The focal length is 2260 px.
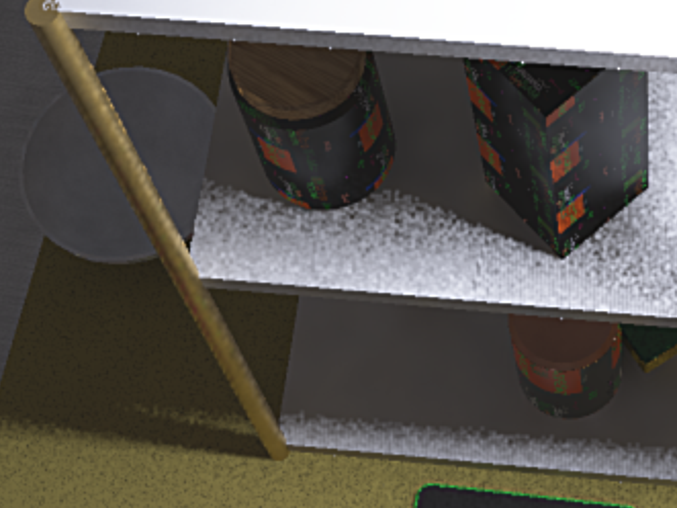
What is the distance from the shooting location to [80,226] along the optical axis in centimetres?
168.5

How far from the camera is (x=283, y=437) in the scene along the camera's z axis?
1.581 m

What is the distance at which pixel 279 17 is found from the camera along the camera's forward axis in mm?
992

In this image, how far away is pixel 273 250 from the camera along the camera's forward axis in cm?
130.1

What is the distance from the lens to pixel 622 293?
126.2 cm

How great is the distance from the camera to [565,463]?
1.561 metres

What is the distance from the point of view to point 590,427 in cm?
156.8
